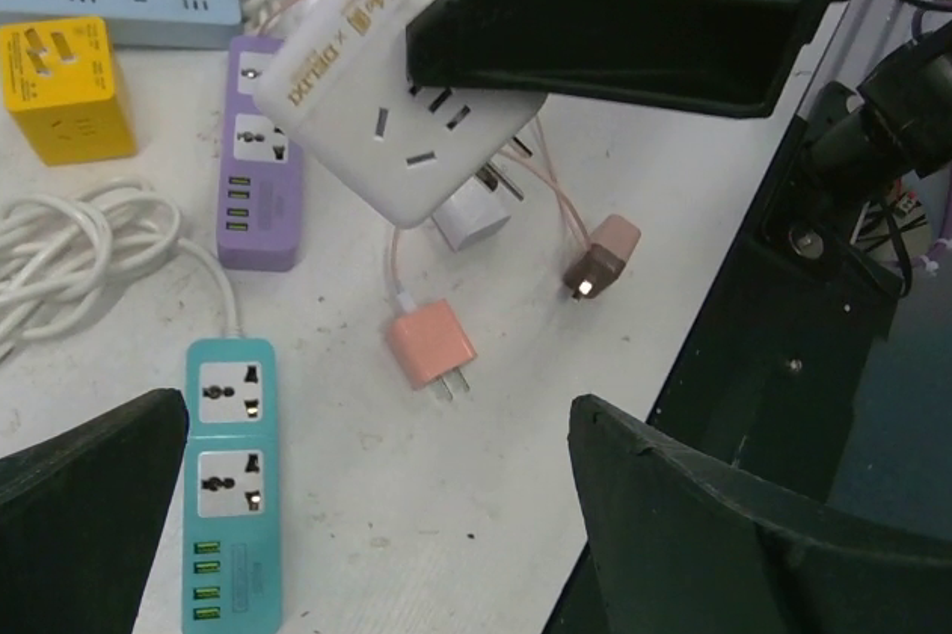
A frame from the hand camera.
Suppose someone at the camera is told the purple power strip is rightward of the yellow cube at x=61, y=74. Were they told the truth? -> Yes
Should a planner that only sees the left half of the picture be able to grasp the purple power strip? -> Yes
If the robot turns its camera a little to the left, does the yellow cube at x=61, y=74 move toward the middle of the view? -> Yes
